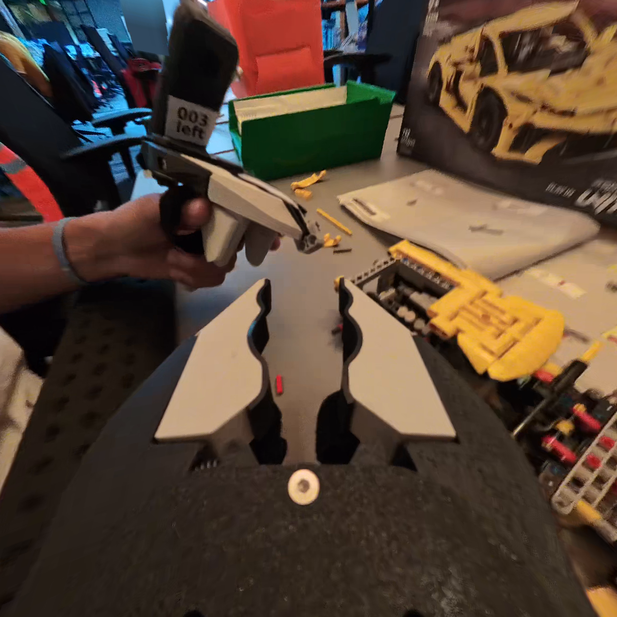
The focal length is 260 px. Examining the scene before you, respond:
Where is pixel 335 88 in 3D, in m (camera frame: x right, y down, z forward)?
(0.063, -0.502, 0.590)

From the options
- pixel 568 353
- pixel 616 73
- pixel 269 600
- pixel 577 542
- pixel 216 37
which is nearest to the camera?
pixel 269 600

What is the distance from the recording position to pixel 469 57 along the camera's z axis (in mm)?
368

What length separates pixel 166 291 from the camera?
0.286m

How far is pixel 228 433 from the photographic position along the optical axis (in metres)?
0.065

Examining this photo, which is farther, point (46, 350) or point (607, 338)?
point (46, 350)

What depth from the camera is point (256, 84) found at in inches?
32.95

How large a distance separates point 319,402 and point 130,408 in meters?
0.149

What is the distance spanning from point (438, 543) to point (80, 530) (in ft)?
0.208

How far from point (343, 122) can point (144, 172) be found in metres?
0.461

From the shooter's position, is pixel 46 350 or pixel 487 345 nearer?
pixel 487 345

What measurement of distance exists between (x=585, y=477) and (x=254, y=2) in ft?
3.709

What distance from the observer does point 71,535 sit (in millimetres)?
47

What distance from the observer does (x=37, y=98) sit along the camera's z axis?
2.929ft

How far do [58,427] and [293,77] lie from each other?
1081mm

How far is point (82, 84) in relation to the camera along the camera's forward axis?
336.3 cm

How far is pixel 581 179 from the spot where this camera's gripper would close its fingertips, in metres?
0.402

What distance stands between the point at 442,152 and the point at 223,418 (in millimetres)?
552

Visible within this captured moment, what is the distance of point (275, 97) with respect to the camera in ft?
1.860

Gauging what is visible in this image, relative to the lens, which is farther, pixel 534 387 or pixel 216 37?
pixel 216 37

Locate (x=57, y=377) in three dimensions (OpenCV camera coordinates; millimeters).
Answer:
(-202, 56, 208)

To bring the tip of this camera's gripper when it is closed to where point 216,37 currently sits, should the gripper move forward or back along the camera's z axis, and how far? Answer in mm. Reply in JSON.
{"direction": "forward", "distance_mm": 26}

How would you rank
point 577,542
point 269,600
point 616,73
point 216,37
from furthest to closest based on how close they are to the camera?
1. point 616,73
2. point 216,37
3. point 577,542
4. point 269,600

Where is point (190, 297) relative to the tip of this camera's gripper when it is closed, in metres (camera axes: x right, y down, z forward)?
(-0.133, 0.003, 0.141)

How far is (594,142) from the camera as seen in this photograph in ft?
0.977

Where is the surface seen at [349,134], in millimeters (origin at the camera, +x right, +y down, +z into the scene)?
(76, -323, 480)

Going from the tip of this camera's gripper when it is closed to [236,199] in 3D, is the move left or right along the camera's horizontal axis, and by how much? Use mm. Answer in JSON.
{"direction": "left", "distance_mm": 41}
